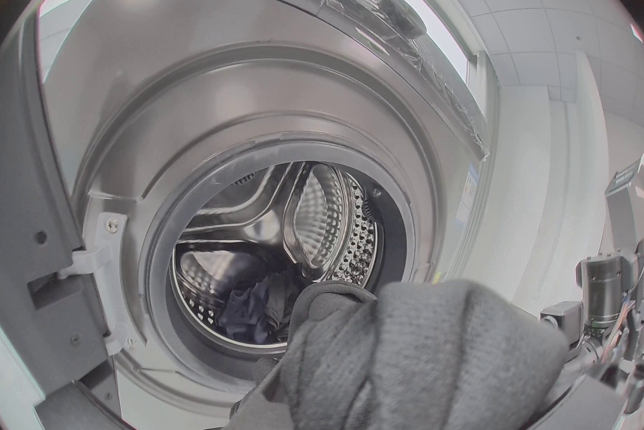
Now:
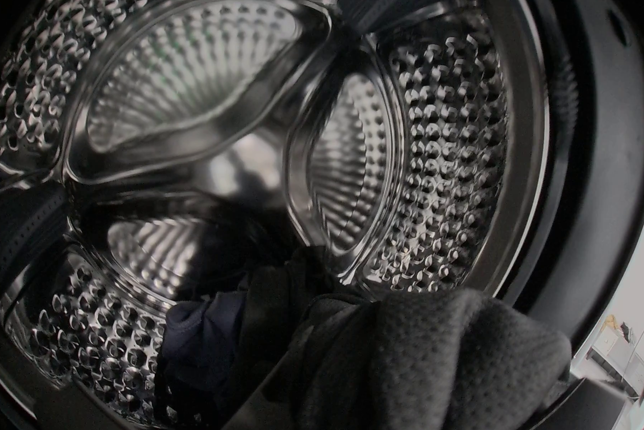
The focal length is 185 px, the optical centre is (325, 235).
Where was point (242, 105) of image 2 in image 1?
[260, 198]
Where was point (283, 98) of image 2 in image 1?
[278, 192]
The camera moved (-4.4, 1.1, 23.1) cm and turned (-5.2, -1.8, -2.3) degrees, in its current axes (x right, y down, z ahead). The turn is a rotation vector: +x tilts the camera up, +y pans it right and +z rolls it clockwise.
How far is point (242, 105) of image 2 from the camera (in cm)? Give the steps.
In image 1: (260, 198)
Lens distortion: too large to triangulate
Depth ≈ 15.5 cm
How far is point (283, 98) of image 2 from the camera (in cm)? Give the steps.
In image 1: (278, 192)
Lens distortion: too large to triangulate
Depth ≈ 17.2 cm
